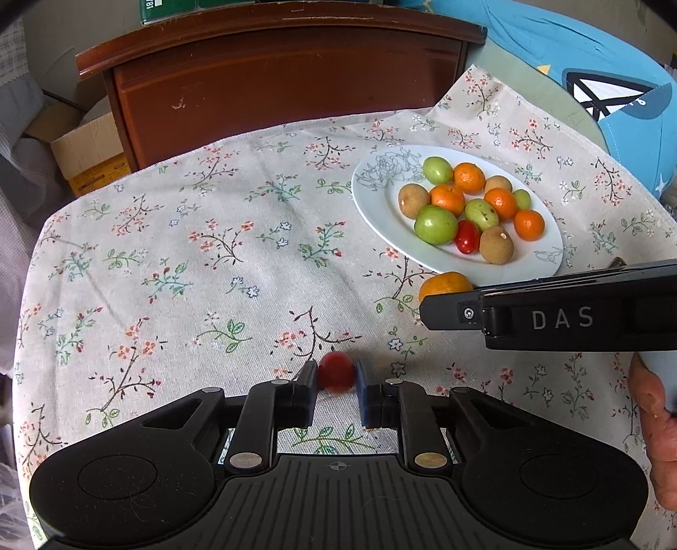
Pixel (x=365, y=91) appears at a camera distance of 0.335 m.
Relative to the camera, pixel (x=170, y=45) sits at a depth of 0.192 m.
As for pixel (x=338, y=98) and pixel (x=299, y=327), the farther away is pixel (x=338, y=98).
